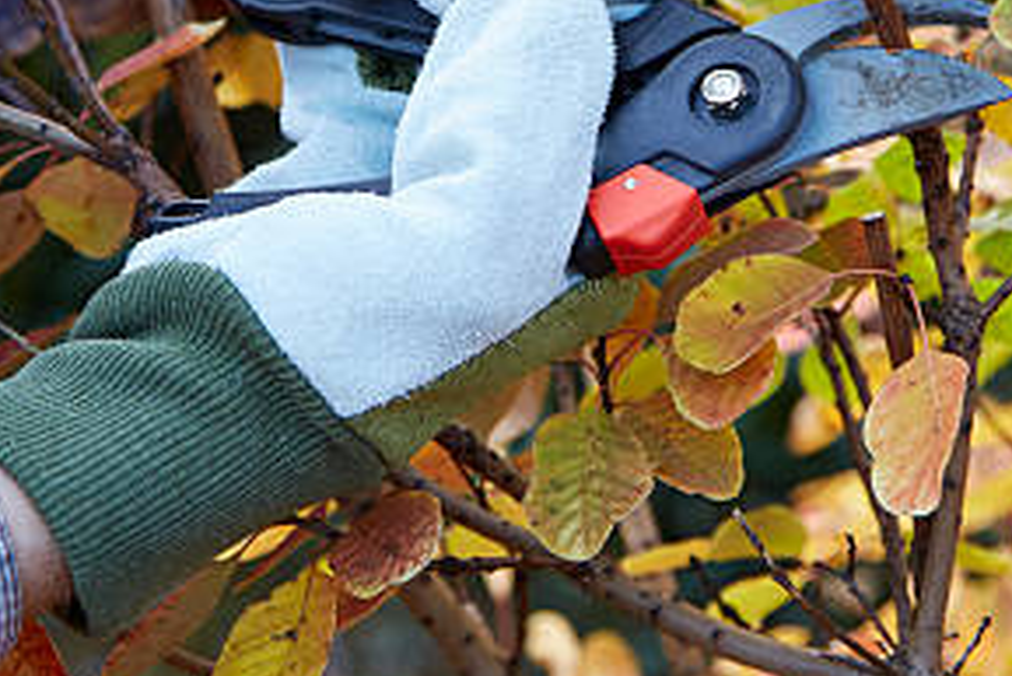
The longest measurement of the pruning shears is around 19.8 cm.
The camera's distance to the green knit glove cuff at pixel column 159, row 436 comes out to 71.2 cm.
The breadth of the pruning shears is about 6.1 cm.
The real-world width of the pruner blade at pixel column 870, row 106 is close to 2.1 cm.
